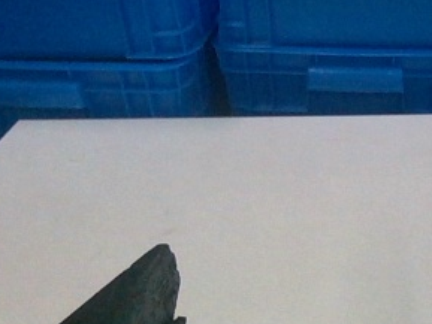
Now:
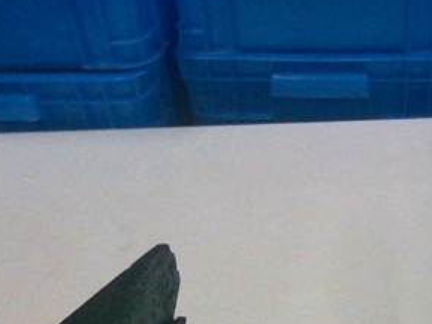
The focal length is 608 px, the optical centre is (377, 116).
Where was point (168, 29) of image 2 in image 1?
[208, 21]
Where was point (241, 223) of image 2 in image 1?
[280, 211]
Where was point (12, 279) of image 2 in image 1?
[61, 259]
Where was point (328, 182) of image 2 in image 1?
[364, 174]
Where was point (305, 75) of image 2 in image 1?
[341, 69]
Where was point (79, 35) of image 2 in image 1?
[124, 25]
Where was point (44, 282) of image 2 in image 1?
[91, 263]
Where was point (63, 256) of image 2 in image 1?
[109, 238]
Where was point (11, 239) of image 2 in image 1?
[59, 221]
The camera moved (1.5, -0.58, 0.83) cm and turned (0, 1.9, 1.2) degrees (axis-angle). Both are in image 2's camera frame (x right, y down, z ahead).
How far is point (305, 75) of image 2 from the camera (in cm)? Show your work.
In image 1: (341, 69)
Lens distortion: small
With the camera's turn undone = (341, 69) rotated by (0, -1.9, -1.2) degrees = (320, 70)
Shift in x = 320 - 305 = 15 px
Pixels from centre = 320 - 377 = -57 px
Depth = (focal length × move right - pixels from centre × move ahead) / shift = (608 × 1.5 - (-57) × 0.83) / 15 = (912 - (-47.31)) / 15 = 959.31 / 15 = 64.0 cm
